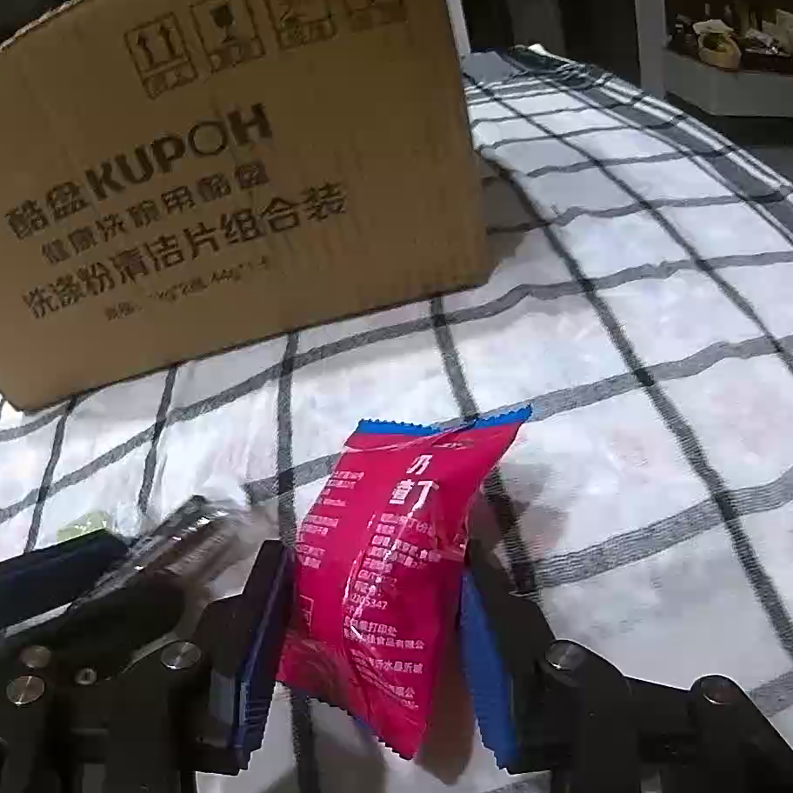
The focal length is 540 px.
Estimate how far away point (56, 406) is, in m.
0.225
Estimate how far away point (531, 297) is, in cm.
19.5
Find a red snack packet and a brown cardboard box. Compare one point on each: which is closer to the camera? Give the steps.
Red snack packet: at (384, 538), depth ≈ 10.0 cm
Brown cardboard box: at (224, 149), depth ≈ 15.0 cm
Comparison: 10.0 < 15.0
Closer: red snack packet
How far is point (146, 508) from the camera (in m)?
0.170
